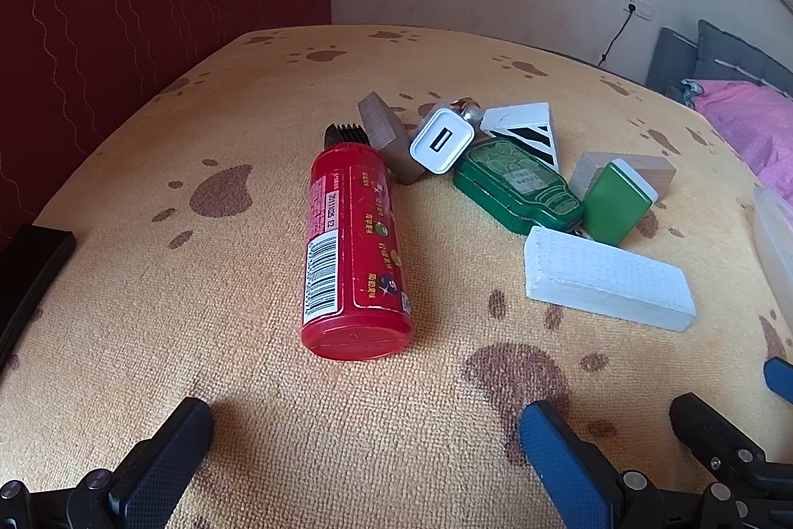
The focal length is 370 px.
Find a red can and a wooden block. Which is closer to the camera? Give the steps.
Red can: at (356, 303), depth ≈ 10.5 cm
Wooden block: at (389, 138), depth ≈ 15.8 cm
Compare the depths: 10.5 < 15.8
Closer to the camera: red can
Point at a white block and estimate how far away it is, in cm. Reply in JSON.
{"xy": [569, 271], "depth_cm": 12.9}
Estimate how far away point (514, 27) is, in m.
1.159
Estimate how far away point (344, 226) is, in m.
0.121
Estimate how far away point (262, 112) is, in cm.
23.1
